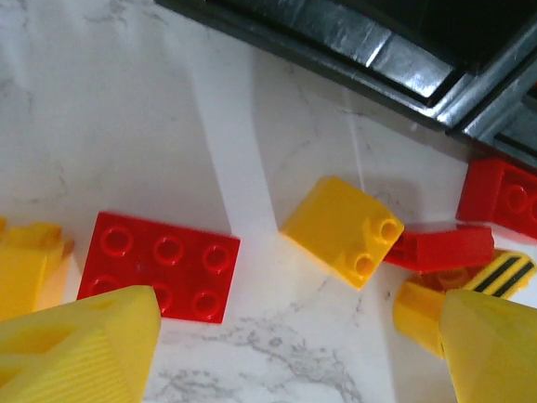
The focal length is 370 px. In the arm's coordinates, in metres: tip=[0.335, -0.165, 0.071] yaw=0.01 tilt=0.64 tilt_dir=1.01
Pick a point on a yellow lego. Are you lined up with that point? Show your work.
Yellow lego: at (339, 223)
Spot straight below the gripper: (246, 266)
Gap right in the image ≈ 0.030 m
Gap up in the image ≈ 0.020 m
Image right, in the arm's axes = (cos(yaw), sin(yaw)) = (cos(0.01), sin(0.01)) = (1.000, 0.010)
Image up, in the arm's axes = (-sin(yaw), cos(yaw)) = (-0.010, 1.000)
Move = gap right × image right + gap up × image up = 0.030 × (1.000, 0.010) + 0.020 × (-0.010, 1.000) = (0.030, 0.020) m
Target = tip + move = (0.335, -0.165) + (0.030, 0.020) = (0.365, -0.145) m
Length of the move = √(0.030² + 0.020²) = 0.036 m
Lined up (within 0.02 m)? 0.036 ≥ 0.02, so no
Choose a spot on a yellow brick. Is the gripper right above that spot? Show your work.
Yellow brick: at (35, 252)
Spot straight below the gripper: (246, 266)
Gap right in the image ≈ -0.067 m
Gap up in the image ≈ 0.014 m
Image right, in the arm's axes = (cos(yaw), sin(yaw)) = (cos(0.01), sin(0.01)) = (1.000, 0.010)
Image up, in the arm's axes = (-sin(yaw), cos(yaw)) = (-0.010, 1.000)
Move = gap right × image right + gap up × image up = -0.067 × (1.000, 0.010) + 0.014 × (-0.010, 1.000) = (-0.067, 0.013) m
Target = tip + move = (0.335, -0.165) + (-0.067, 0.013) = (0.268, -0.152) m
Length of the move = √((-0.067)² + 0.013²) = 0.068 m
Lined up (within 0.02 m)? 0.068 ≥ 0.02, so no
